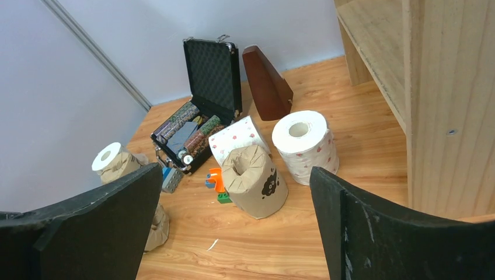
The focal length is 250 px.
The true width of the tan-wrapped paper towel roll at <253, 181> is 10.5cm.
The distance from the camera to the white roll at <301, 135> is 49.7cm.
The actual length of the tan-wrapped paper towel roll at <253, 181> is close to 15.0cm.
By my estimate, the tan-wrapped paper towel roll at <253, 181> is 44.7cm from the camera.
